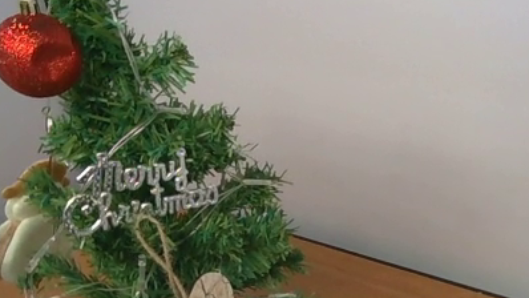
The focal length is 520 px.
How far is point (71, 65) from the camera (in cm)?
31.1
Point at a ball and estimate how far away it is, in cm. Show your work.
Position in the image: (35, 52)
Opposite edges: (35, 13), (35, 96)
Apparent size = 96 - 13 = 83 px
Real size: about 4.7 cm
Distance = focal length * real size / apparent size = 520 * 4.7 / 83 = 29.4 cm
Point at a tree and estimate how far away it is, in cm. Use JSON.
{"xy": [235, 236], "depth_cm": 37.7}
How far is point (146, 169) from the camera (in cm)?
34.1
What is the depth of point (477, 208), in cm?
71.2
